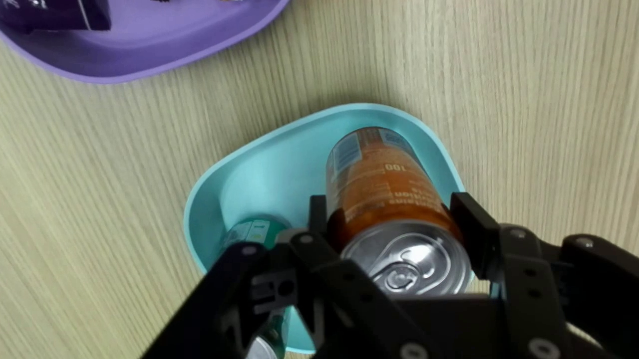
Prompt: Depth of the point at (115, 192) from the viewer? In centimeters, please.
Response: 26.4 cm.

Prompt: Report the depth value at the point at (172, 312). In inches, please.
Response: 12.3 in.

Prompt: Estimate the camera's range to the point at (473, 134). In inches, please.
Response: 9.9 in.

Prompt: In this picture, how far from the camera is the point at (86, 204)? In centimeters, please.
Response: 26.7 cm.

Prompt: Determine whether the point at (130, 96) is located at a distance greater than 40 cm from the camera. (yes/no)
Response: No.

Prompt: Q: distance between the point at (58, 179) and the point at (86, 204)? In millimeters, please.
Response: 25 mm.

